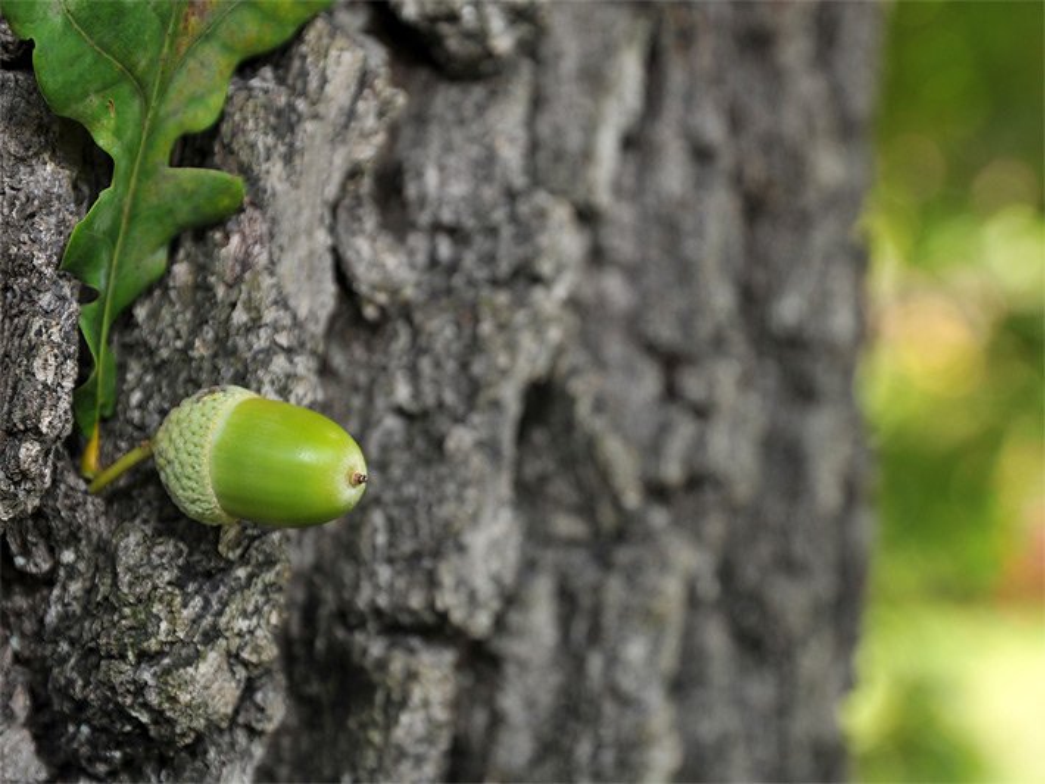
- Does the acorn stem located at column 121, row 467 lie beyond 60 centimetres of the camera?
- No.
- Say whether the acorn located at column 253, row 462 is located less than 15 centimetres from the camera that shot this.
- No.
- How far away from the viewer does the surface at column 340, row 614 sit?
- Approximately 26.8 centimetres.
- How far from the camera would you say the surface at column 376, row 417 is?
- It's about 26.8 centimetres away.
